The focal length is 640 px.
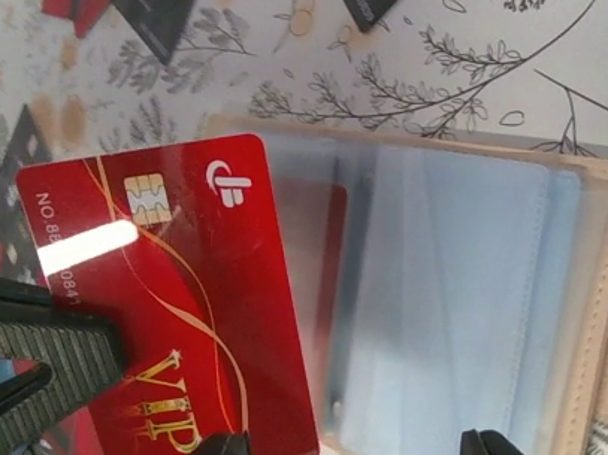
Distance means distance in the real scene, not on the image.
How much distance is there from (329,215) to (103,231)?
0.08 metres

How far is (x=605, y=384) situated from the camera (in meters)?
0.15

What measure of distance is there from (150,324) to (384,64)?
106mm

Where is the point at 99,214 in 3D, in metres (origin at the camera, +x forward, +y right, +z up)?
(0.144, -0.045, 0.003)

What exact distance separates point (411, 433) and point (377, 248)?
5.5 cm

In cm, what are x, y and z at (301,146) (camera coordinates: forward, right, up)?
(22.2, -0.1, 2.8)

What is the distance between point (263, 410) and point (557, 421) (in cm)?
7.3

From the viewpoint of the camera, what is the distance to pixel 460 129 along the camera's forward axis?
0.587ft

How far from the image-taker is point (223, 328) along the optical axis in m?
0.15

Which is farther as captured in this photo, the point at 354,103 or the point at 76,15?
the point at 76,15

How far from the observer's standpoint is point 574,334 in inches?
6.04

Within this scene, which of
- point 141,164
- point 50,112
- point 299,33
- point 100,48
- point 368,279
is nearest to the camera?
point 141,164

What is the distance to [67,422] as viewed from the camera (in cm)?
34.7

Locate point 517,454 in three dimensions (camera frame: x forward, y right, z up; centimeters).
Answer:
(8.0, 2.8, -2.9)

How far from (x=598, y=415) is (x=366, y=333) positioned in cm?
6.9

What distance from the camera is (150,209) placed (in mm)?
143

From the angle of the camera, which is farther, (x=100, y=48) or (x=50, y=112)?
(x=50, y=112)

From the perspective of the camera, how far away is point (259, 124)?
0.24m

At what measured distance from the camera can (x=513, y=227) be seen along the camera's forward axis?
0.16 m

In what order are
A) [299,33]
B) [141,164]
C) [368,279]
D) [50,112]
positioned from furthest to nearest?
[50,112]
[299,33]
[368,279]
[141,164]

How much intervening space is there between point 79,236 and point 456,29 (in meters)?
0.12

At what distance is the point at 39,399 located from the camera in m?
0.15

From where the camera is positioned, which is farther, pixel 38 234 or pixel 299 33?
pixel 299 33
